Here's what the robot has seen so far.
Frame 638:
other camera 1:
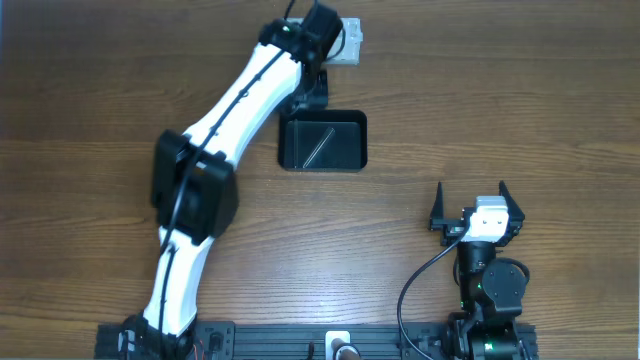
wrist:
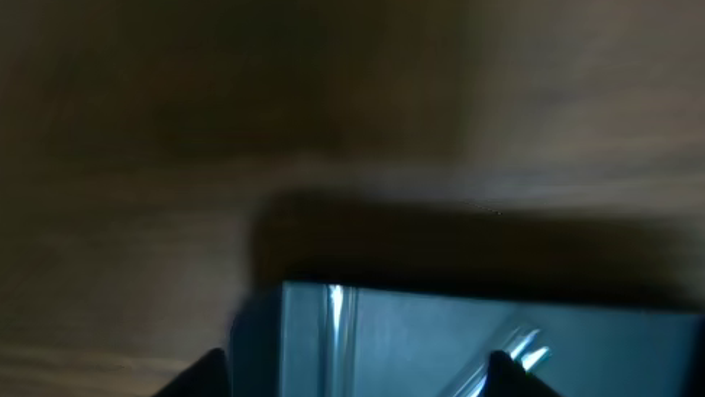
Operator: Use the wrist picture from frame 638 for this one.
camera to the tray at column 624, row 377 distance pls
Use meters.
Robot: about 0.206 metres
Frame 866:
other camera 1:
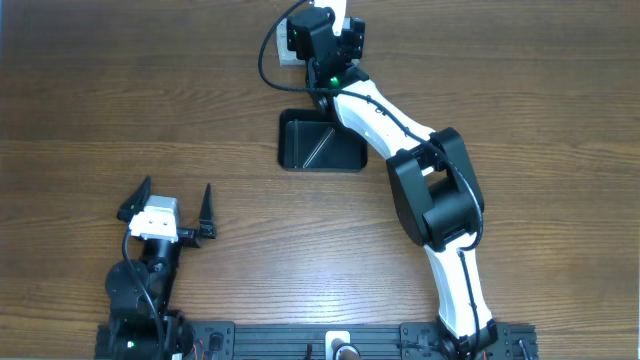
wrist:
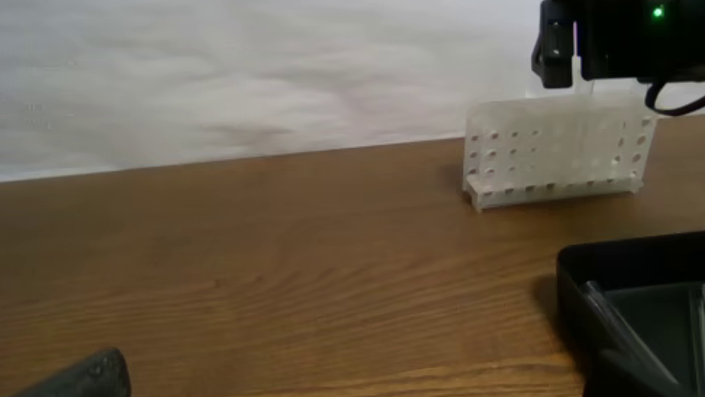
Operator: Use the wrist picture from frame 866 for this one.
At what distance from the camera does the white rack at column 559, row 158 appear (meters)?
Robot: about 0.458 metres
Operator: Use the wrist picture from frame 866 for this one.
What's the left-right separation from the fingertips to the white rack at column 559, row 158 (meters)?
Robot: 0.190 metres to the right
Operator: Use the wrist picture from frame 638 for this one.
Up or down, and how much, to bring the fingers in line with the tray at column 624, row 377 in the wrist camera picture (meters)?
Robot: 0.085 metres down
